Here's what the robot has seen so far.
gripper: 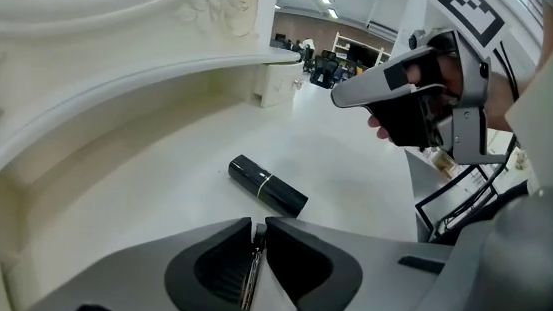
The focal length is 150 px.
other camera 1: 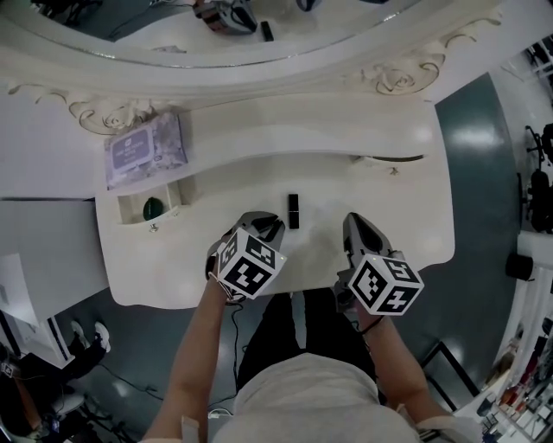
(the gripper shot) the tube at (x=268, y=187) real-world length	73 mm.
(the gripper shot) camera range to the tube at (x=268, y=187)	122 mm.
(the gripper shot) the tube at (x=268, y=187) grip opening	24 mm.
